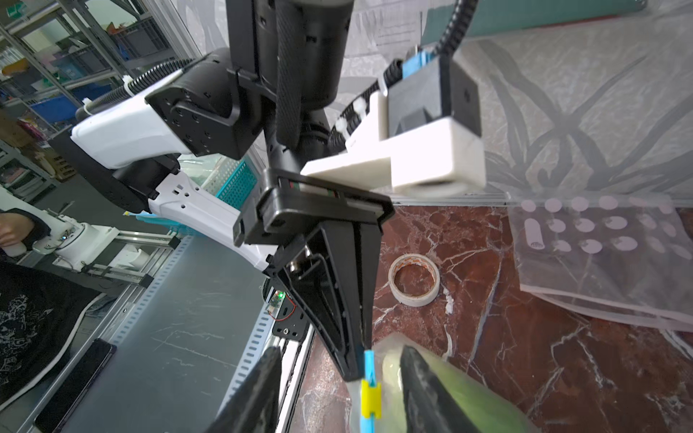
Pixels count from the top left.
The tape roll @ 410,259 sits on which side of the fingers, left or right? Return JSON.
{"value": "right"}
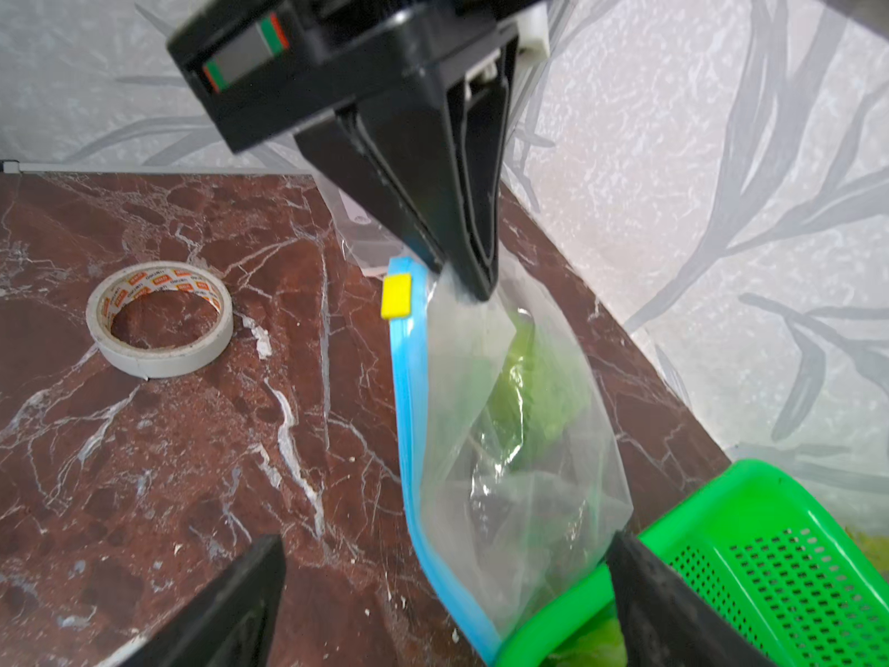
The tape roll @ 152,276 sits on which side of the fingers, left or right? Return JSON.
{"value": "left"}
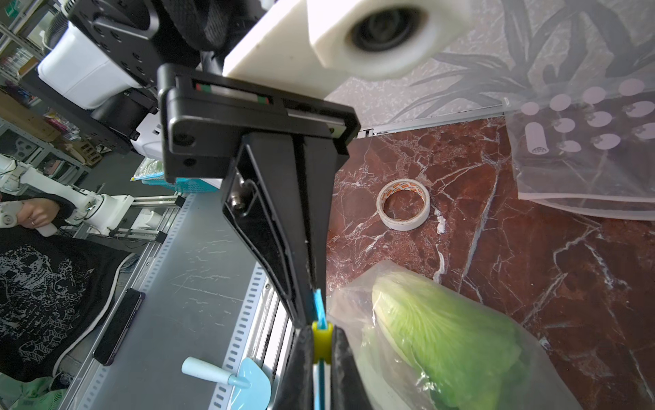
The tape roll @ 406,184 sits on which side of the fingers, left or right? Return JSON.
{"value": "right"}
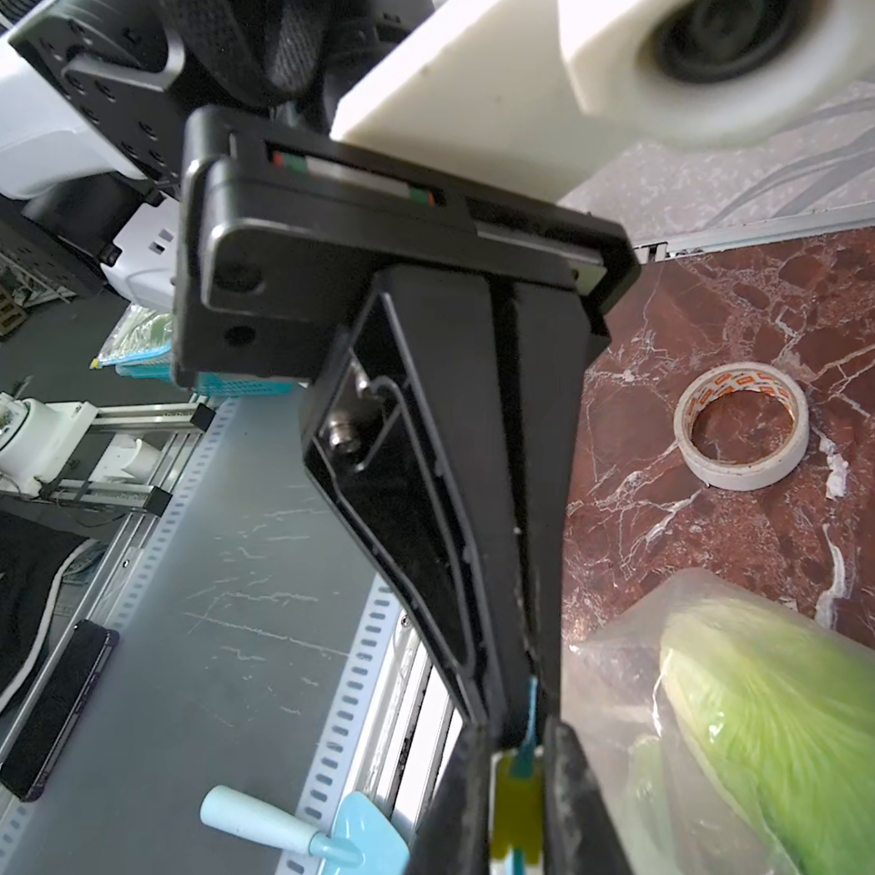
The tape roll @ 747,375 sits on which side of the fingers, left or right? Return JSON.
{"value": "right"}
